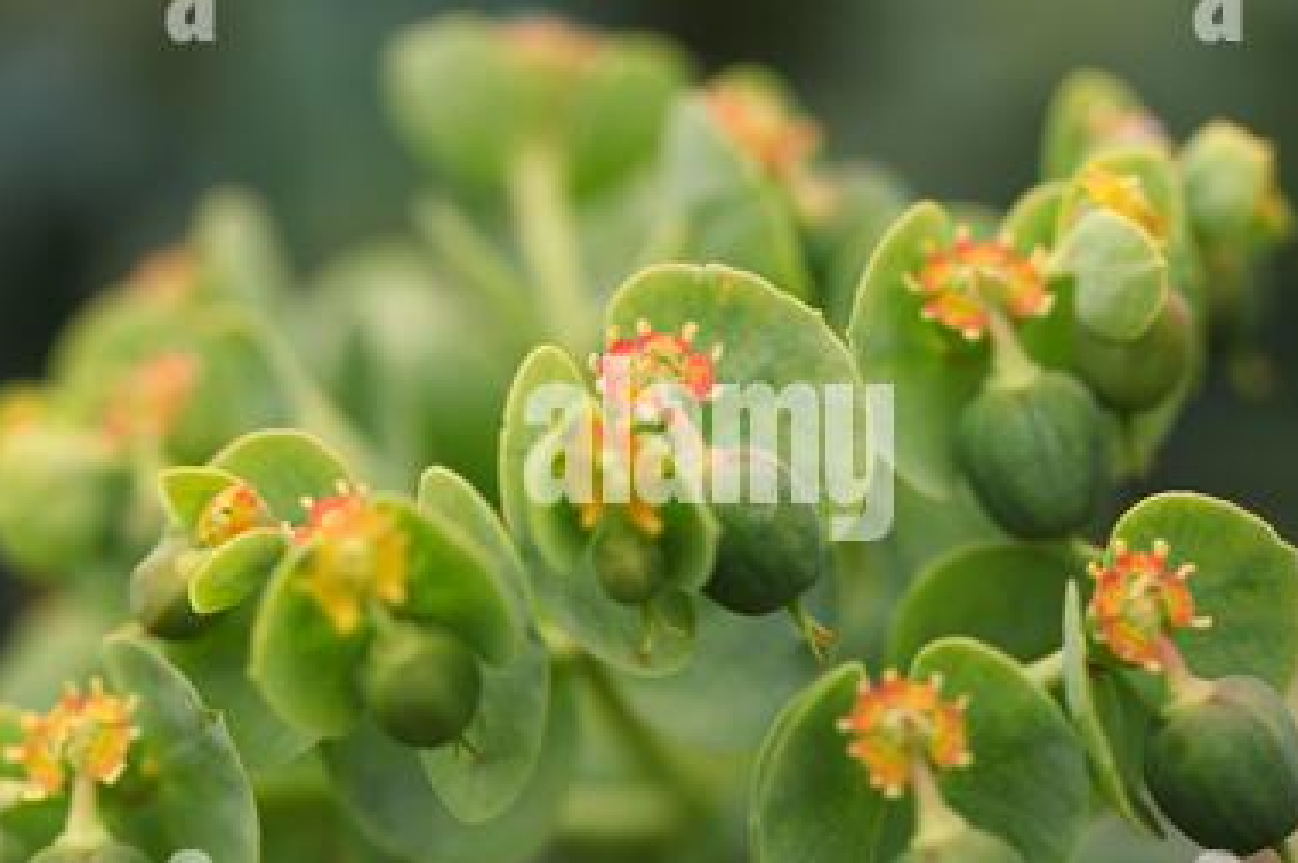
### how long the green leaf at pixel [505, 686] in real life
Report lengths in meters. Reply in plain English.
I'd guess 0.012 meters.

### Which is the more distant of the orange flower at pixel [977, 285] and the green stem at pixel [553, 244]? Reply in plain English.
The green stem is farther.

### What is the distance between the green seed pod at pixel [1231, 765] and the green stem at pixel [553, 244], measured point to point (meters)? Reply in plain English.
Roughly 0.064 meters.

